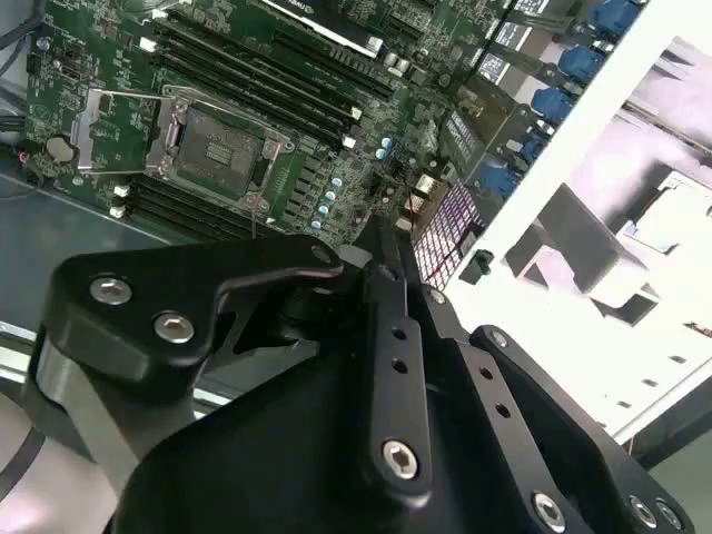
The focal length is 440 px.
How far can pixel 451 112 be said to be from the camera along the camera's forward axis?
31.5cm

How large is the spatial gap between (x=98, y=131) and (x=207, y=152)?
0.086 meters

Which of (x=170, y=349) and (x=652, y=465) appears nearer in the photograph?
(x=170, y=349)

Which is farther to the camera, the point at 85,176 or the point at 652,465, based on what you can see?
the point at 652,465

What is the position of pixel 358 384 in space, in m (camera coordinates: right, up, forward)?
(0.001, -0.021, 0.078)

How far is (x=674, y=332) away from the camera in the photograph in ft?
1.456

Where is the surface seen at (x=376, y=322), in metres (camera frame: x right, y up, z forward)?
(0.005, -0.012, 0.093)

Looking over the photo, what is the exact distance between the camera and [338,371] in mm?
87

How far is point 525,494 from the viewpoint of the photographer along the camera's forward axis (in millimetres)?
65

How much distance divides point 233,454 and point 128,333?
2.4cm

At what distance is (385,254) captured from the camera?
0.137 metres

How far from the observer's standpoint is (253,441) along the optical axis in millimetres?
64

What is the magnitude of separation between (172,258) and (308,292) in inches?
1.28

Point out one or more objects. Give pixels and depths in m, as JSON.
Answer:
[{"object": "socket", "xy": [217, 150], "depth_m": 0.341}]

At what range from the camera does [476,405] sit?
0.083 m

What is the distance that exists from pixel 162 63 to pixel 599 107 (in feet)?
0.916

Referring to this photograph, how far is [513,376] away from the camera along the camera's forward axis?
106mm

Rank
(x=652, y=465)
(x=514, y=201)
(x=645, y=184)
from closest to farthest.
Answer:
1. (x=514, y=201)
2. (x=645, y=184)
3. (x=652, y=465)
